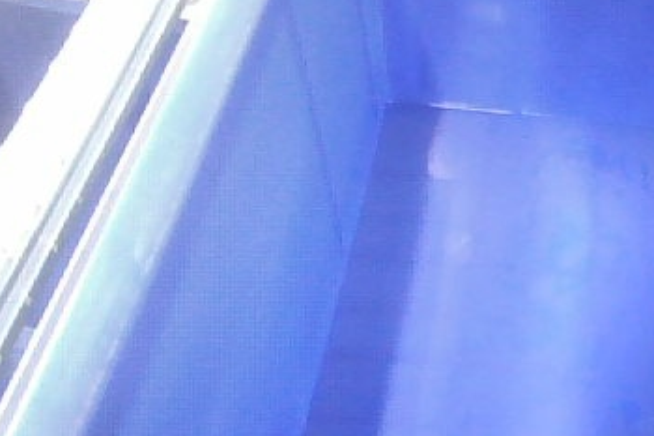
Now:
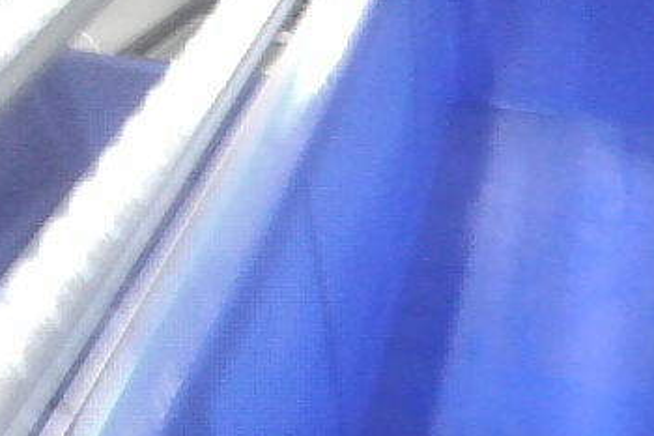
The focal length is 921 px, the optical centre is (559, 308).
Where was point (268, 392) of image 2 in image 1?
out of view
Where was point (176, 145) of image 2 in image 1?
[57, 171]
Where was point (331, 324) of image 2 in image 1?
out of view
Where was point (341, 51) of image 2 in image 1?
[173, 200]
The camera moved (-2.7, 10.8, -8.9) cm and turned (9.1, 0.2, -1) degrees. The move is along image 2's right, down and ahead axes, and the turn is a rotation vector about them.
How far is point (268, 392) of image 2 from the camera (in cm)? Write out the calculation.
Same point in image 1: out of view, so can't triangulate
Depth ≈ 29.1 cm
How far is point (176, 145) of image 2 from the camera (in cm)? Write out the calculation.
Same point in image 1: (57, 171)
Lens distortion: small
Corrected for the turn = (57, 171) rotated by (-9.1, -0.2, 1) degrees = (60, 309)
Disparity in y = 309 − 145 = 164 px
Pixels from centre = 309 − 308 = 1 px
Depth = (focal length × move down − pixels from centre × move ahead) ÷ disparity = (921 × 10.8 − 1 × (-8.9)) ÷ 164 = (9946.8 − (-8.9)) ÷ 164 = 9955.7 ÷ 164 = 60.7 cm
